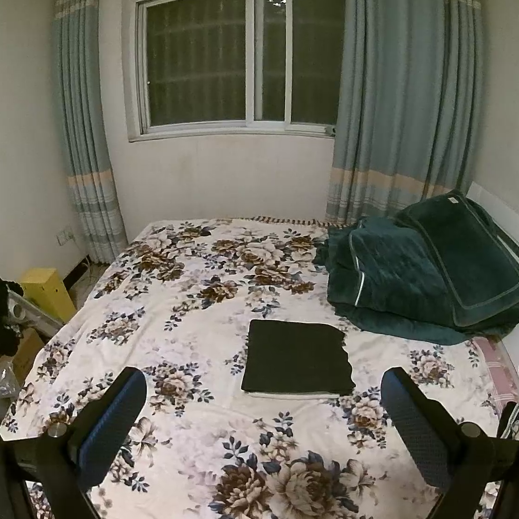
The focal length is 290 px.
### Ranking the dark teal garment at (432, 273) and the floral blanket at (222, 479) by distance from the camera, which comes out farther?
The dark teal garment.

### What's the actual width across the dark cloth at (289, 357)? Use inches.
12.0 in.

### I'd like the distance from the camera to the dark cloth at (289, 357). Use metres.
0.837 m.

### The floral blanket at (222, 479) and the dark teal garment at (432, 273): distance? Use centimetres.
94.8 cm.

